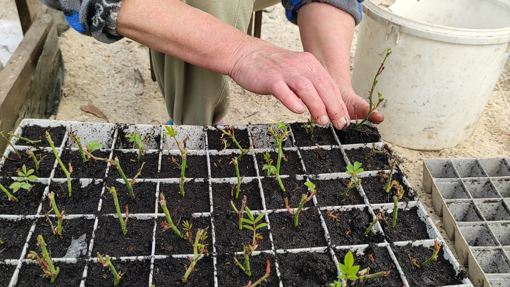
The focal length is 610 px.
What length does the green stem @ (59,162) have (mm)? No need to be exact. approx. 77 millimetres
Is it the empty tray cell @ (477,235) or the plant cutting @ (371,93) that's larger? the plant cutting
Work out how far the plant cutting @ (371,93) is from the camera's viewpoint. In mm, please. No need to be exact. approx. 768 millimetres
